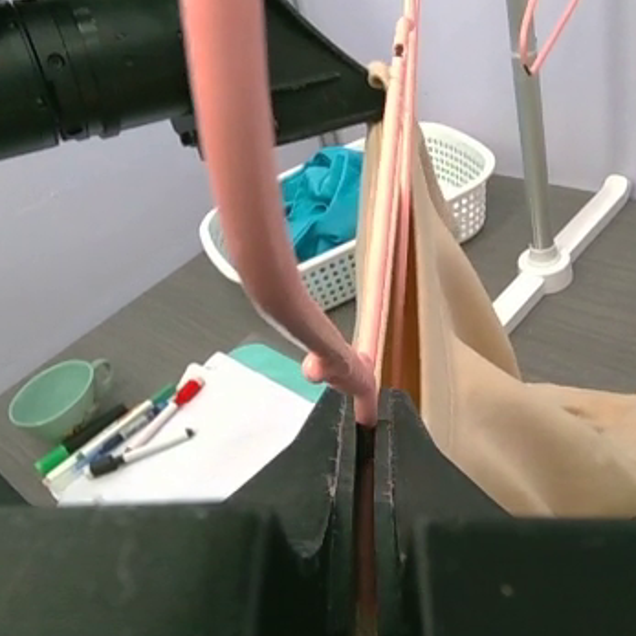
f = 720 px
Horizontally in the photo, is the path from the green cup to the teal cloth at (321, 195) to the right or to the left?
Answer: right
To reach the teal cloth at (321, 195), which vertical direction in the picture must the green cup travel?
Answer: up
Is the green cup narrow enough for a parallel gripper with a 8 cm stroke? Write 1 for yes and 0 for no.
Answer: 0
